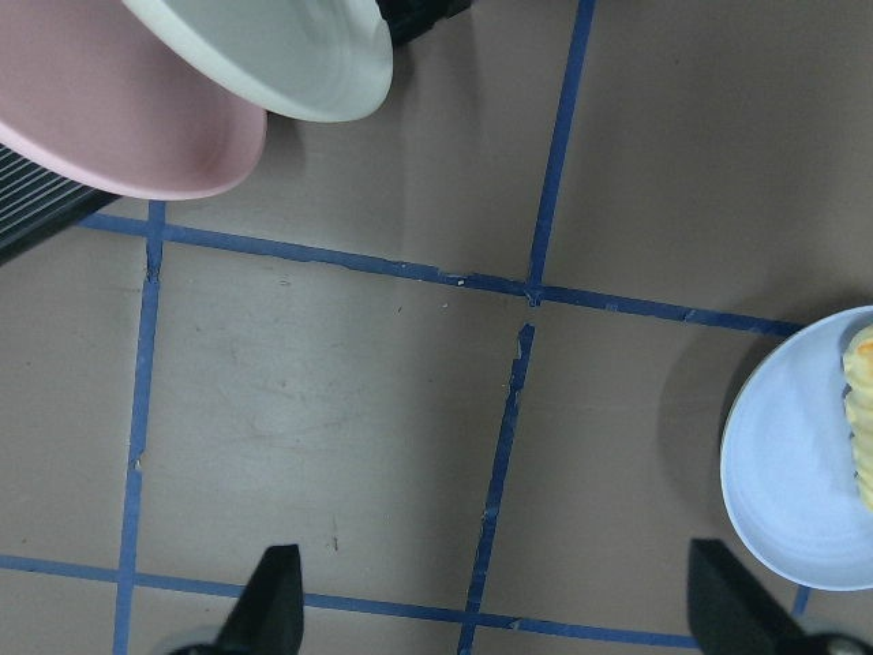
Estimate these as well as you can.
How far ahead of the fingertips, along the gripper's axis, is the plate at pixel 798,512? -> 0.277 metres
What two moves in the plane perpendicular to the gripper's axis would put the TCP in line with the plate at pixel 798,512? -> 0.242 metres right, 0.102 metres down
